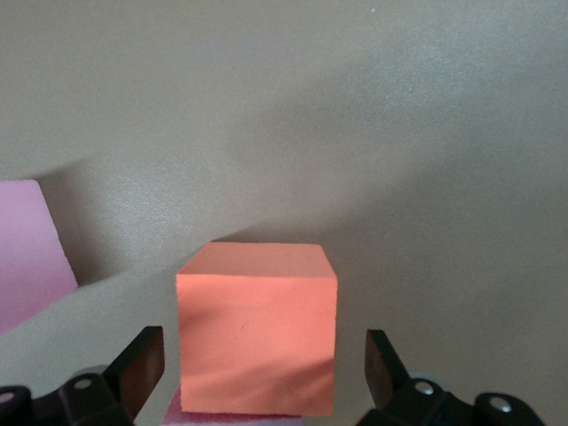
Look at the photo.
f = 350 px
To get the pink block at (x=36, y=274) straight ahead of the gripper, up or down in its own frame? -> Up
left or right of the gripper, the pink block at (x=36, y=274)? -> Left
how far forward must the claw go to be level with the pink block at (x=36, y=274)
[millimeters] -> 5 mm
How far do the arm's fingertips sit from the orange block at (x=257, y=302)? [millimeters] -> 42 mm
